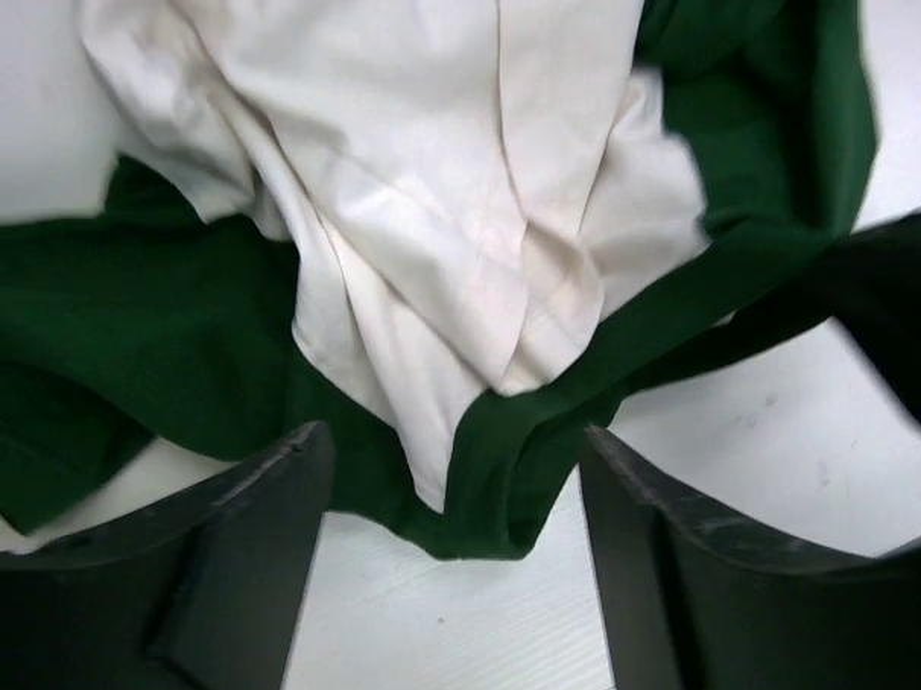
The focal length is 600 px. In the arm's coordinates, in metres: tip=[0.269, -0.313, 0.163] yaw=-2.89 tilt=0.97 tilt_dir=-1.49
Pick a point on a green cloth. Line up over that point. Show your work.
Green cloth: at (146, 315)
Spot straight below the gripper: (409, 426)
Error right in the picture ≈ -0.104 m
Error up in the picture ≈ 0.044 m
Picture right, in the arm's axes = (cos(yaw), sin(yaw)) = (cos(-2.89), sin(-2.89)) = (-0.969, -0.249)
Picture up, in the arm's axes = (-sin(yaw), cos(yaw)) = (0.249, -0.969)
Move = error right × picture right + error up × picture up = -0.104 × (-0.969, -0.249) + 0.044 × (0.249, -0.969) = (0.112, -0.017) m
Goal = tip + move = (0.269, -0.313) + (0.112, -0.017) = (0.381, -0.330) m
Length of the move = √(0.112² + (-0.017)²) = 0.113 m
Lined up already (within 0.02 m)? 0.113 ≥ 0.02, so no
